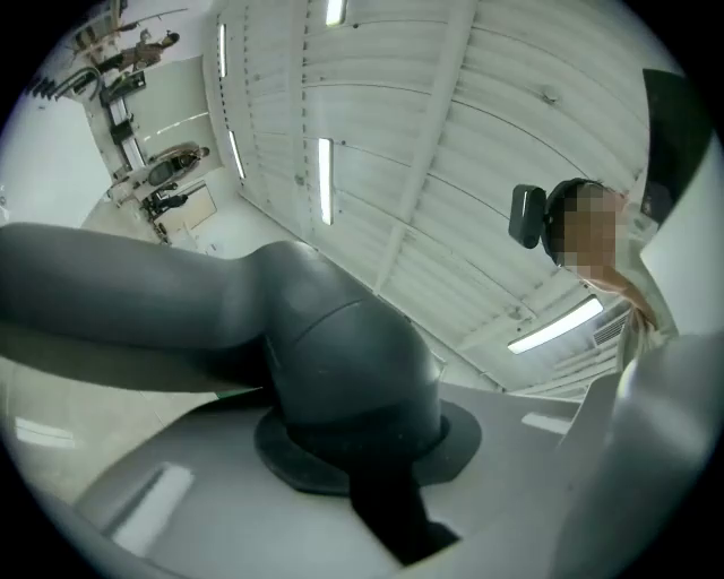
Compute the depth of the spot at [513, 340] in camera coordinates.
~1.52 meters.

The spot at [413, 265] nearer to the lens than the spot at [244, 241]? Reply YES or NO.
YES.

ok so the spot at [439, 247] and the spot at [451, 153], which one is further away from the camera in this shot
The spot at [439, 247].

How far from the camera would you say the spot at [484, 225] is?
~1.37 meters.

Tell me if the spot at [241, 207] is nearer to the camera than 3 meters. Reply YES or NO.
NO.

